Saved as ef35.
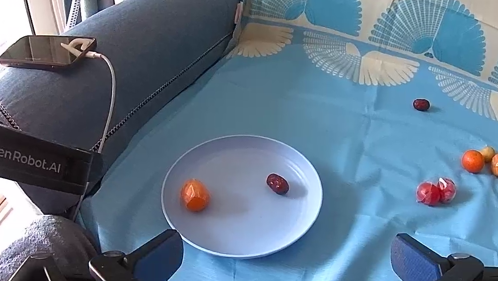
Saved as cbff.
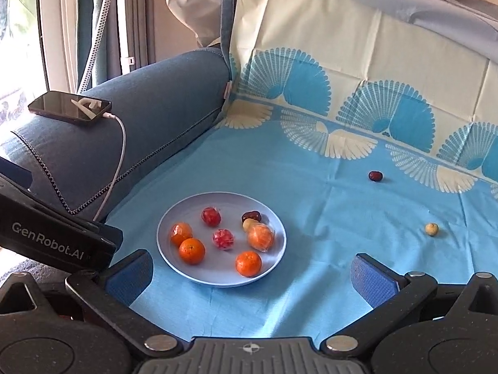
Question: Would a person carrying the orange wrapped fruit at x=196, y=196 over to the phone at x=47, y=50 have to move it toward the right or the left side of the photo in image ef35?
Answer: Left

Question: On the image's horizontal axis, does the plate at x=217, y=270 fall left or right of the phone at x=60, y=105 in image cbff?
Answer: Right

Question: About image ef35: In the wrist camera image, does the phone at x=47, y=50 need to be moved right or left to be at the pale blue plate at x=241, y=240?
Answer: Right

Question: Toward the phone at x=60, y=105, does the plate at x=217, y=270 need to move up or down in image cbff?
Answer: Up

